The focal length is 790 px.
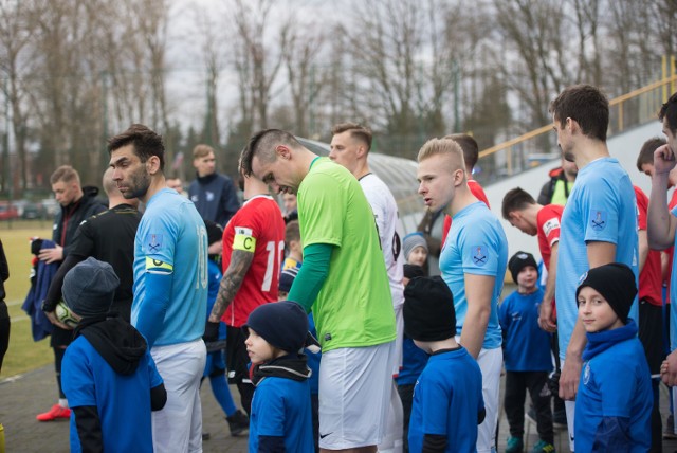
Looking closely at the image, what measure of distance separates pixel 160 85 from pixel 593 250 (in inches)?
1541

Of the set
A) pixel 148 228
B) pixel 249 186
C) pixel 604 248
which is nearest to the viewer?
pixel 604 248

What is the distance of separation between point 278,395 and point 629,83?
3049cm

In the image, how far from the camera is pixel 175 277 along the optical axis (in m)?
4.57

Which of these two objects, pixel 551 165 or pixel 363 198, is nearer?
pixel 363 198

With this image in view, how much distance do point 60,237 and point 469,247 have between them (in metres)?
4.77

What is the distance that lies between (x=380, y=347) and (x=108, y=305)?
141 centimetres

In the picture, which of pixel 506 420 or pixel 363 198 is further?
pixel 506 420

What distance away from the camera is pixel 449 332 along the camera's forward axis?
12.6 feet

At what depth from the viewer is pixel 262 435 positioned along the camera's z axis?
3.67 metres

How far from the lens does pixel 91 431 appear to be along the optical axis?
146 inches

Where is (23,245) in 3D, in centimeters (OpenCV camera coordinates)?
(-1257, 74, 3136)

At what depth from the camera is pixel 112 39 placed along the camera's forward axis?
48.0 metres

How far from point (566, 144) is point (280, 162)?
1.49 m

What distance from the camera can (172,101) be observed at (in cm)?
3959

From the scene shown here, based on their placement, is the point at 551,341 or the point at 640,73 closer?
the point at 551,341

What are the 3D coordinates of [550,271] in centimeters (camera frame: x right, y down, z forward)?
(142, 30, 526)

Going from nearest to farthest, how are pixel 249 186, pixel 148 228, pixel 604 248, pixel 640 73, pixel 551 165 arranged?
pixel 604 248
pixel 148 228
pixel 249 186
pixel 551 165
pixel 640 73

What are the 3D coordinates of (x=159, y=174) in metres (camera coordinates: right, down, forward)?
(-1.11, -0.32, 4.86)

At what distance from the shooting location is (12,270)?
2284 centimetres

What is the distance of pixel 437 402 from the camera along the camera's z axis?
3666mm

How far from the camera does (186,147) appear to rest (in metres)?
35.3

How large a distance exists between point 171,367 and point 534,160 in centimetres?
1791
